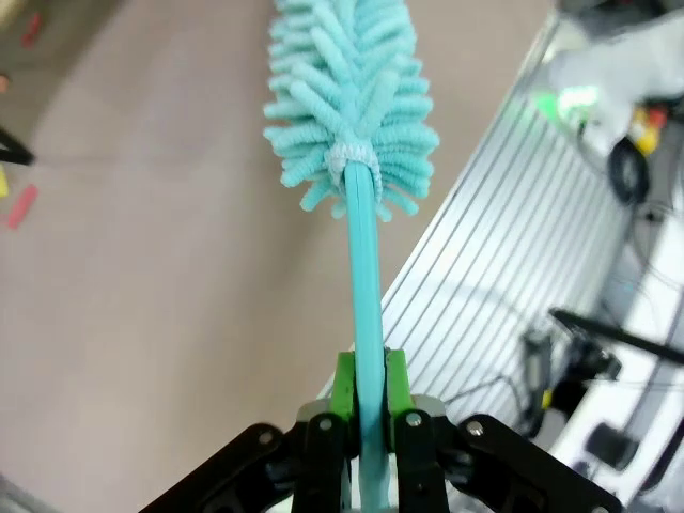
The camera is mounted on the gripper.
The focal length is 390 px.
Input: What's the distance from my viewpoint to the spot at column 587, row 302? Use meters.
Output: 0.69
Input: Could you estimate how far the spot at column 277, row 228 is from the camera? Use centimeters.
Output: 37
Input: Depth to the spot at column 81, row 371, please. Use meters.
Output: 0.33
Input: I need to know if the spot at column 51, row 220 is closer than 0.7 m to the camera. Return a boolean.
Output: True
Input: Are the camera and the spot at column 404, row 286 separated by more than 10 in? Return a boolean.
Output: True
